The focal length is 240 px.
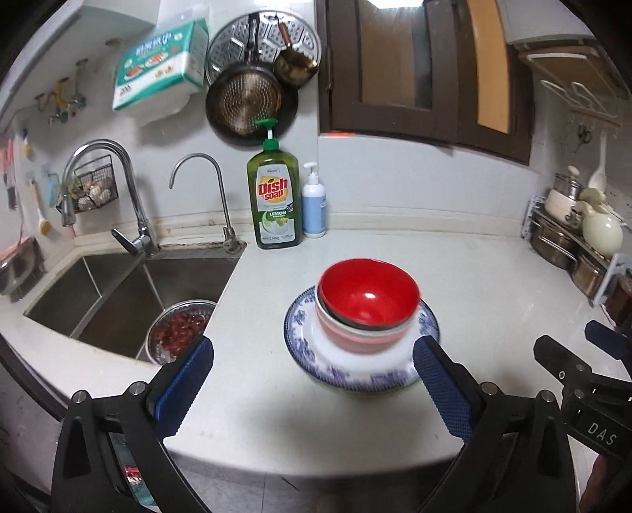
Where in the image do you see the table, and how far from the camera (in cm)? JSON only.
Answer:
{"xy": [474, 276], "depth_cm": 44.4}

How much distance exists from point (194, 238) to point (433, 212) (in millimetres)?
685

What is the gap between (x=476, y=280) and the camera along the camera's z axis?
431mm

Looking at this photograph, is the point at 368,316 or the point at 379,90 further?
the point at 379,90

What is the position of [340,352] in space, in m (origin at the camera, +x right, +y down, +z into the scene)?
(0.035, 0.105, 0.290)

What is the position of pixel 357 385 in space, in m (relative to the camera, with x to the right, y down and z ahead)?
(0.050, 0.130, 0.245)

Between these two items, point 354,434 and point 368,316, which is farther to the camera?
point 368,316

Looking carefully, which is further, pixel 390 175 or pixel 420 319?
pixel 390 175

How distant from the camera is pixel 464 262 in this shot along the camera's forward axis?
49.1 cm

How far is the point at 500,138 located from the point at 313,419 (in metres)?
0.882

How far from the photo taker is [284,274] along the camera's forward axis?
1.553ft

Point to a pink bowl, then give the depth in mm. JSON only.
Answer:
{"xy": [356, 339], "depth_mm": 250}

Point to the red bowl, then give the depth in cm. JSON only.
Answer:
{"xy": [368, 295], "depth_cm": 32.9}

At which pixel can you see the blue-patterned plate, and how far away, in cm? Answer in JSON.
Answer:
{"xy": [300, 336], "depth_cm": 31.0}

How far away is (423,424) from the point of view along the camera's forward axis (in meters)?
0.213

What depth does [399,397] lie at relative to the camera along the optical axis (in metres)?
0.246

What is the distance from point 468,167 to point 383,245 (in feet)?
1.142

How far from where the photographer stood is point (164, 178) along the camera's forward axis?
57.2 cm

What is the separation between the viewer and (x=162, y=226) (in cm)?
64.4

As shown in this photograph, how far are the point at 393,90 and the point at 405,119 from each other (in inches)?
4.21

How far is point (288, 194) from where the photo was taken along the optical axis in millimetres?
490
